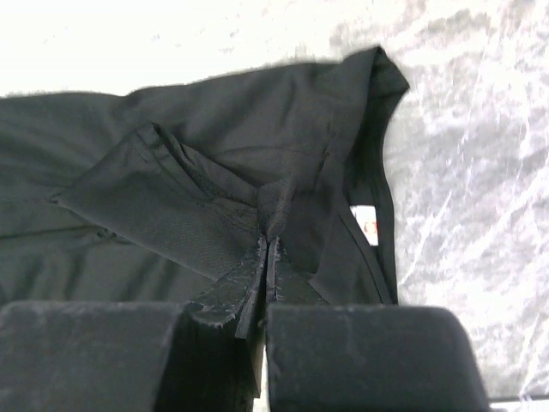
Q1. If you measured from the camera, how much farther would the point at 407,289 be than the point at 447,75? Give it in millimeters.
A1. roughly 38mm

Q2. So which is further, the point at 389,52 or the point at 148,275?
A2. the point at 148,275

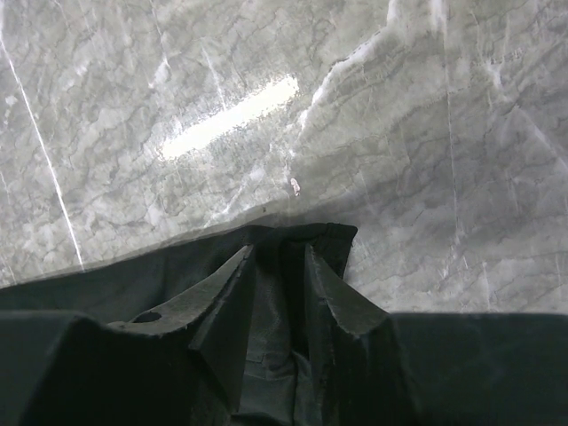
Q3. If you measured from the camera, how much farther would the point at 548,226 be than the point at 116,413? Give it in millimeters.
A3. roughly 98mm

Q4. So which is further, the point at 466,400 or the point at 216,140?
A4. the point at 216,140

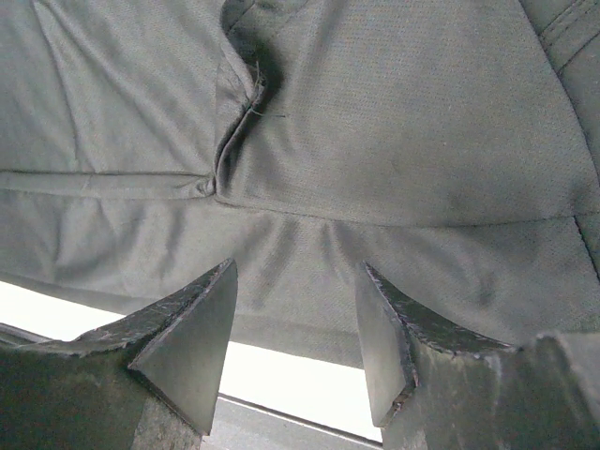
Q5. So which is further, the point at 204,201 or the point at 239,433?
A5. the point at 239,433

